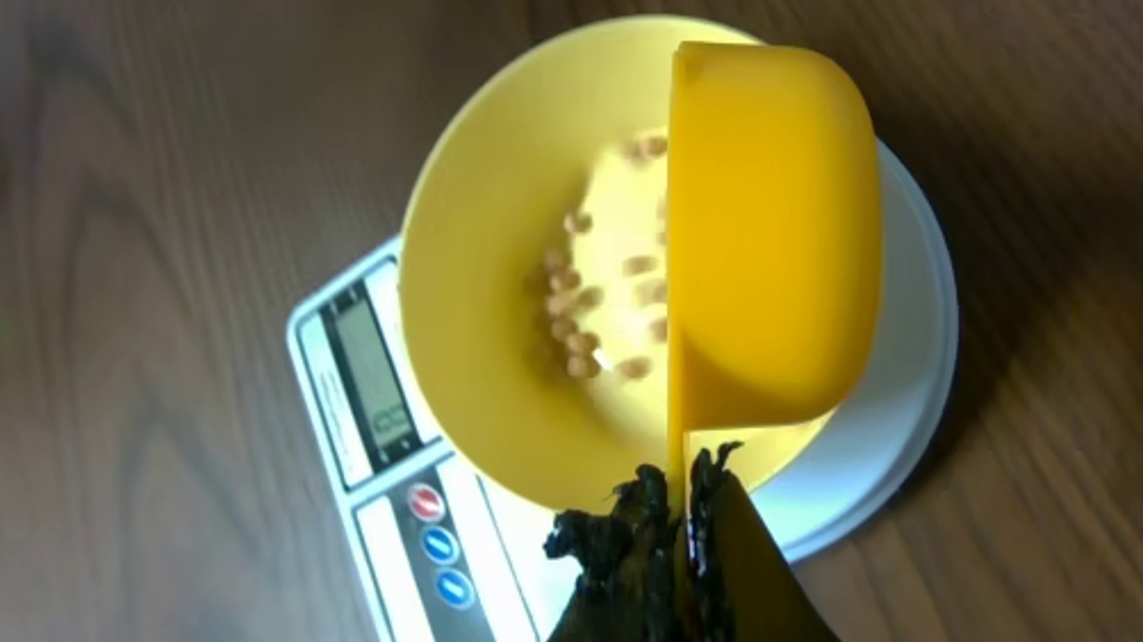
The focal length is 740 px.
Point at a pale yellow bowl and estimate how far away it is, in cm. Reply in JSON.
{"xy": [579, 94], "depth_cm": 19.9}
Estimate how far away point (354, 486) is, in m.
0.258
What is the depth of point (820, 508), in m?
0.191
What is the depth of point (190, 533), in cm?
29.5
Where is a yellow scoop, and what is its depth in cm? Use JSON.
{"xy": [775, 235], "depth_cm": 10.2}
